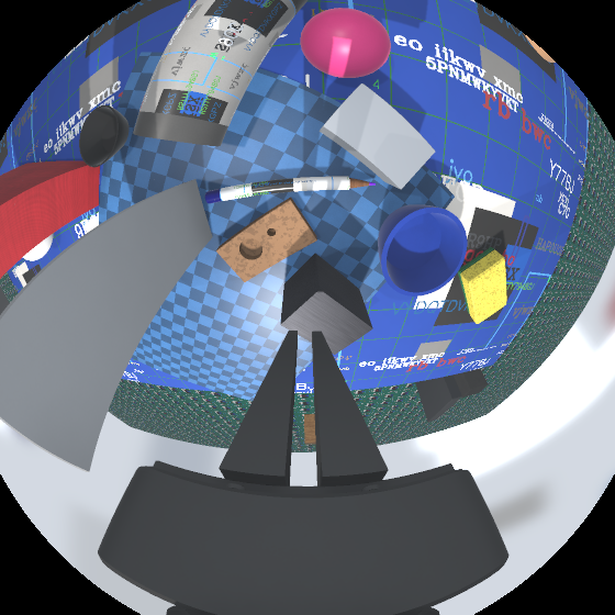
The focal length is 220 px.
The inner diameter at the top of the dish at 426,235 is 0.076 meters.
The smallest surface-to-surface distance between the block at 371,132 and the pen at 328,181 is 0.007 meters.
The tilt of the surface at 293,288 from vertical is 0 degrees.
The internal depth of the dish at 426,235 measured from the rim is 0.029 meters.
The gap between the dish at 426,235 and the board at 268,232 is 0.052 meters.
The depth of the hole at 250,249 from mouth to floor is 0.008 meters.
